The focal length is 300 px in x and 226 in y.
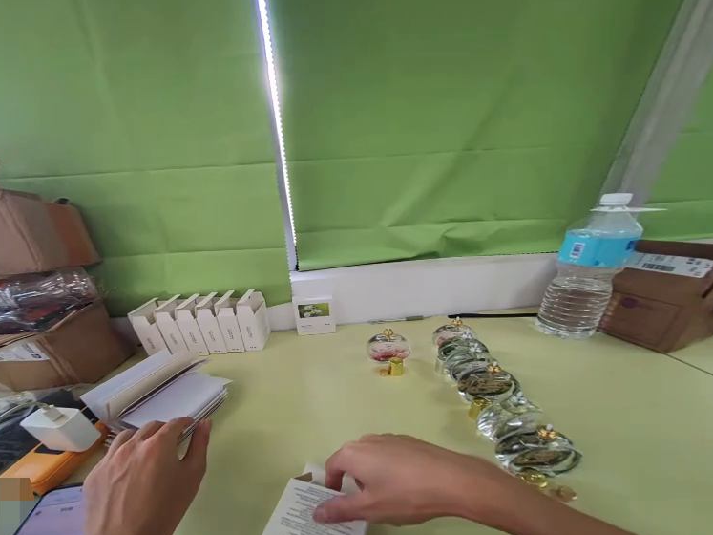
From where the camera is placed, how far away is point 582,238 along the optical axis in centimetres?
51.3

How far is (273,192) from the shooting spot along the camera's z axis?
51.4 centimetres

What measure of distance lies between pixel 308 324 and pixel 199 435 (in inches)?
13.00

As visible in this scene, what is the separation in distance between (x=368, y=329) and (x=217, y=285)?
0.326m

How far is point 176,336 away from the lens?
19.23 inches

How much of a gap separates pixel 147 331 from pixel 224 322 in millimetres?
133

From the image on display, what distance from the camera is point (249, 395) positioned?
0.405 meters

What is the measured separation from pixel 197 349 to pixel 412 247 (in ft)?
1.707

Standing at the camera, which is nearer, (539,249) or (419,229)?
(419,229)

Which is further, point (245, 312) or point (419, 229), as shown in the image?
point (419, 229)

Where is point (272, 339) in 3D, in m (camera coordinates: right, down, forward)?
(-0.170, 0.191, 0.569)

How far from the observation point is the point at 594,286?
558mm

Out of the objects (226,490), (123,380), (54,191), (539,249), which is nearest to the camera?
(226,490)

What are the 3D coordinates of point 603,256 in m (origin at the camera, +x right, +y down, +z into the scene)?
(0.366, -0.019, 0.508)

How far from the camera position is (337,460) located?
0.765 ft

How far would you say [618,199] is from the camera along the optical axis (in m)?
0.502

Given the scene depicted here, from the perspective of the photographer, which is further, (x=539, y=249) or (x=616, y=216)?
(x=539, y=249)

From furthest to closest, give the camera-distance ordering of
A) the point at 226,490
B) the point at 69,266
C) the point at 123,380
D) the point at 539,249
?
the point at 539,249 → the point at 69,266 → the point at 123,380 → the point at 226,490

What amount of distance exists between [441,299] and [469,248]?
18.7 cm

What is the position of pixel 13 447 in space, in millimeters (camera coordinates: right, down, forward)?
(-422, 292, 291)

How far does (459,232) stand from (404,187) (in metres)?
0.185

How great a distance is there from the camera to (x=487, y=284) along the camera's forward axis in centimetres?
68.0

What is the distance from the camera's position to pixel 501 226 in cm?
73.6
